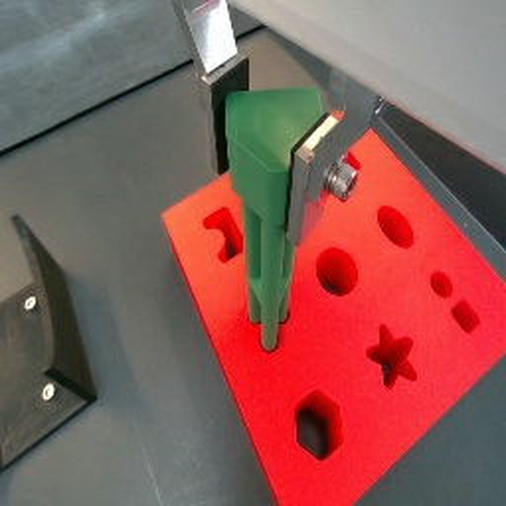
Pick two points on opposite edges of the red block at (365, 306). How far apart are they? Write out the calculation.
Actual size ≈ 23.1 cm
Endpoints: (221, 366), (482, 259)
Apparent size = √((482 - 221)² + (366 - 259)²) = 282 px
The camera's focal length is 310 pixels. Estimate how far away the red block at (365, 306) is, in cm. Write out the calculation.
Distance from the camera = focal length × actual size / apparent size = 310 × 23.1 / 282 = 25.4 cm
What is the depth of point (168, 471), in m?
0.247
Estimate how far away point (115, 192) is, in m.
0.363
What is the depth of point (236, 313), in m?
0.247
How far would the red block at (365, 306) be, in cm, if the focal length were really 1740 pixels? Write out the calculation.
Distance from the camera = focal length × actual size / apparent size = 1740 × 23.1 / 282 = 142.5 cm
